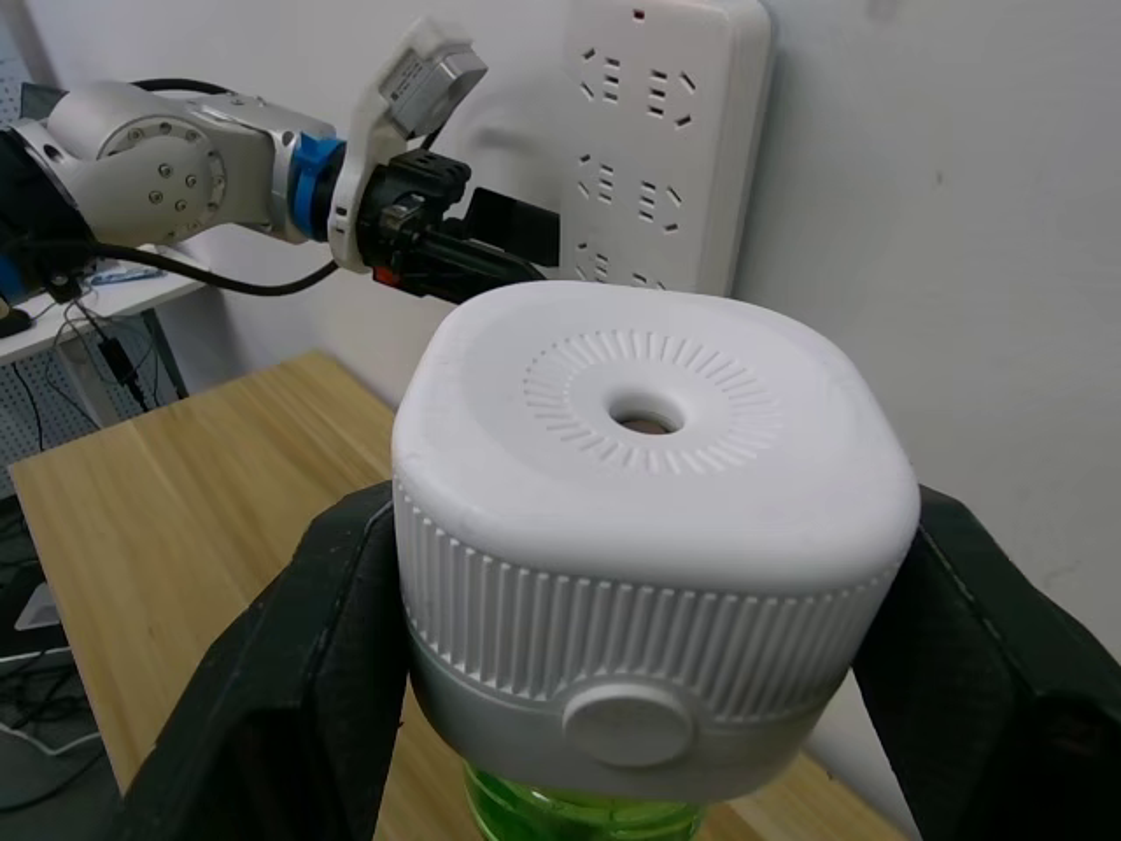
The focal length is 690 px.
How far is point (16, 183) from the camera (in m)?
0.254
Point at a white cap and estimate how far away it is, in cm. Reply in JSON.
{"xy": [640, 608], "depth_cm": 6.1}
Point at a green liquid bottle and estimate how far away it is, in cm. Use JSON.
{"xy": [512, 813], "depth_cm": 9.1}
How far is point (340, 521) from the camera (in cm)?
7.8
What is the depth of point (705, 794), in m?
0.075
